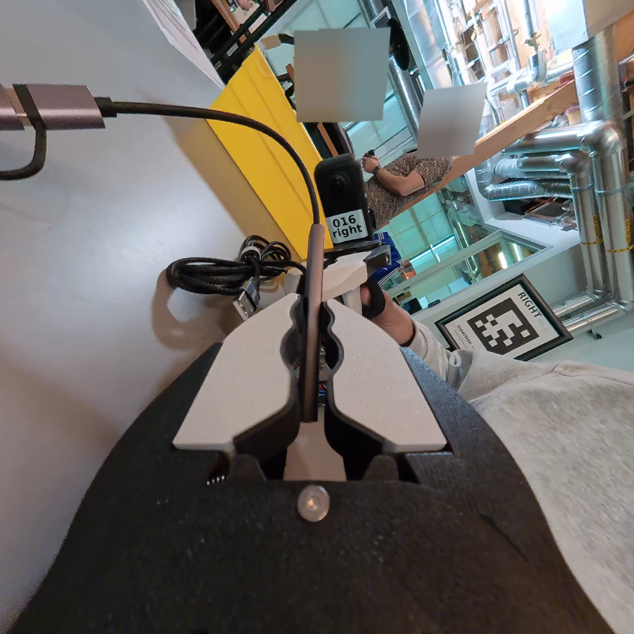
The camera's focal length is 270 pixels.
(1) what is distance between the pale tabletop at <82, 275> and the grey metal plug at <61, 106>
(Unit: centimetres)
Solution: 6.0
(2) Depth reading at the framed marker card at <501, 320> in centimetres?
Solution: 89.3
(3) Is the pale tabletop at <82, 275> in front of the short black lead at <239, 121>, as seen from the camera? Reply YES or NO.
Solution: YES
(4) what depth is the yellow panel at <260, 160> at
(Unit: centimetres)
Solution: 37.4
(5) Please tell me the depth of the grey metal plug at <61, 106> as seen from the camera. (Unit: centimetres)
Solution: 9.7
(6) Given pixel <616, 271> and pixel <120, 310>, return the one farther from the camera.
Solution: pixel <616, 271>
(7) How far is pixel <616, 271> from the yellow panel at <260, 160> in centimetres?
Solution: 331.8
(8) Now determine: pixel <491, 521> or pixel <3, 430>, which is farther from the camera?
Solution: pixel <3, 430>
